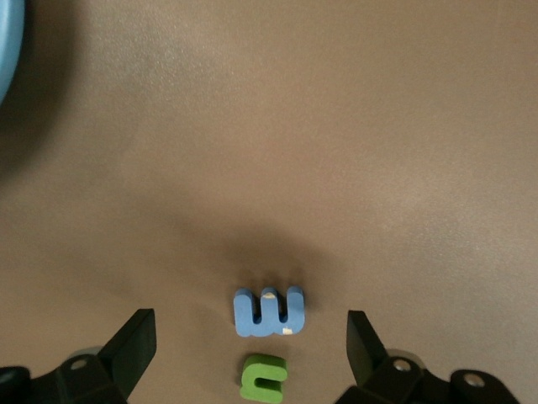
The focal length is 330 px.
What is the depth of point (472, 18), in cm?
15.2
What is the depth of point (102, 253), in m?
0.17
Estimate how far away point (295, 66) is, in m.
0.16
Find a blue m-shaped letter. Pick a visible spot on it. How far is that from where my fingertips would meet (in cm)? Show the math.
Where the fingertips would meet: at (251, 329), depth ≈ 16.4 cm
Blue m-shaped letter: at (270, 321), depth ≈ 17.1 cm
Forward = object depth - fingertip depth = 17.1 - 16.4 = 0.7 cm
Right of the fingertips ≈ 1.0 cm
Down from the fingertips ≈ -0.1 cm
Distance = √(forward² + right² + down²) = √(0.7² + 1.0² + (-0.1)²) = 1.2 cm
